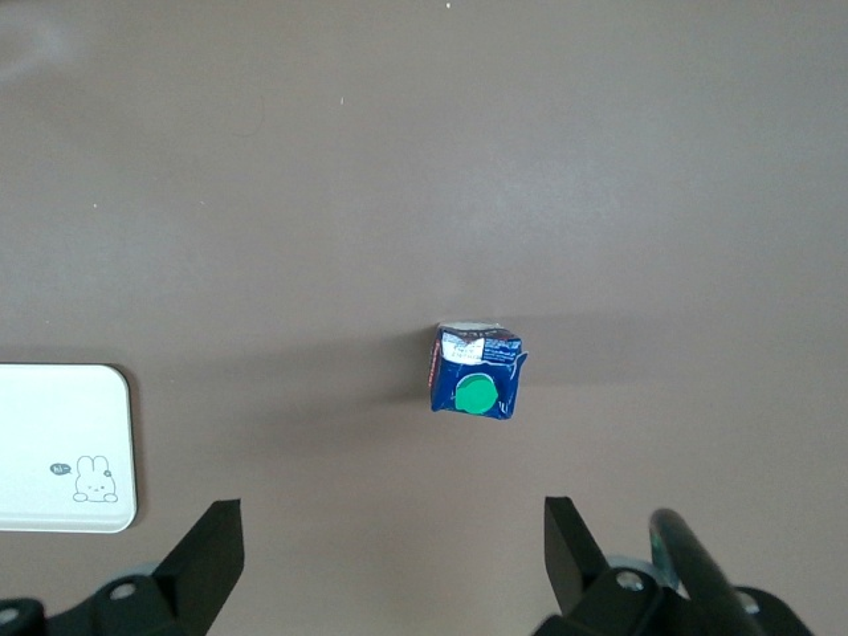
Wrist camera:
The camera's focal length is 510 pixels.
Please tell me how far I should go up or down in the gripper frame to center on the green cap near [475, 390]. down: 0.024 meters
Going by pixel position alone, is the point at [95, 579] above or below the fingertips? below
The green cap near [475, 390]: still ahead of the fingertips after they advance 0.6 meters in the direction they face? nope
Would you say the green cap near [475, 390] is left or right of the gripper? right
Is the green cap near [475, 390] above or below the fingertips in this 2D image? above
